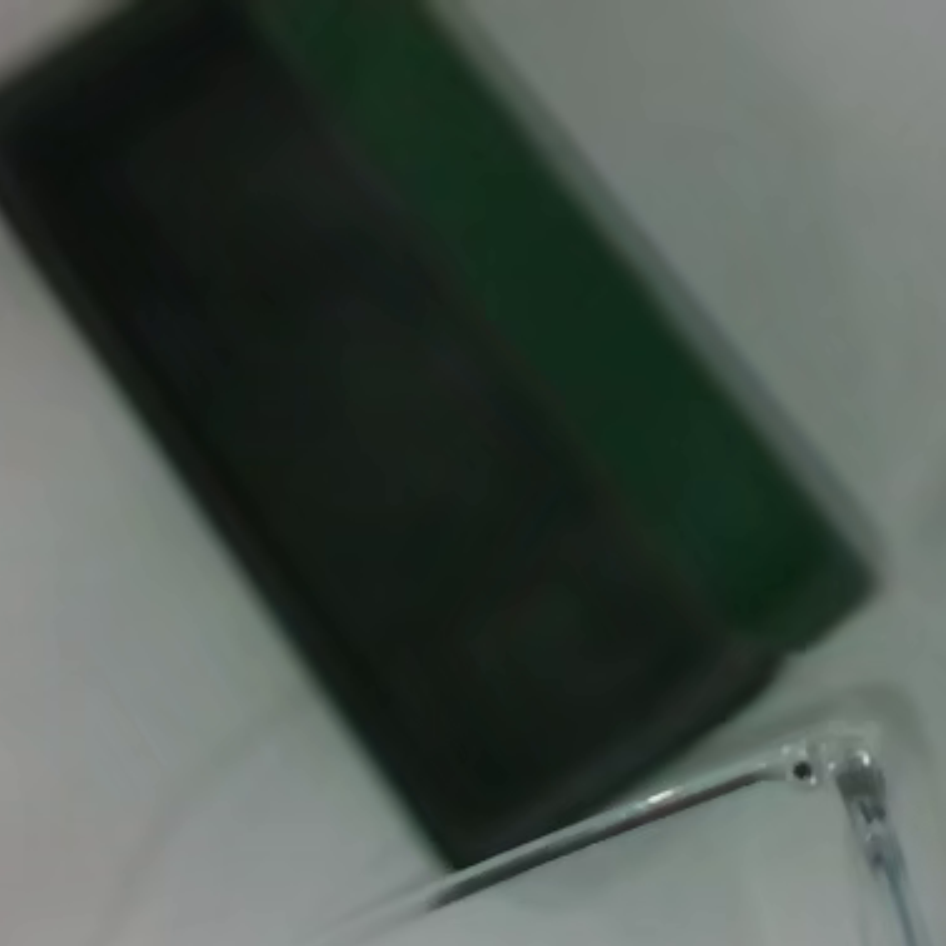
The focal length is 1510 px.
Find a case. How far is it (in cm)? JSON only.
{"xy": [444, 501], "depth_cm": 24.7}
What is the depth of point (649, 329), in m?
0.255
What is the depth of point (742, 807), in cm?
23.4
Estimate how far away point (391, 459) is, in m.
0.249
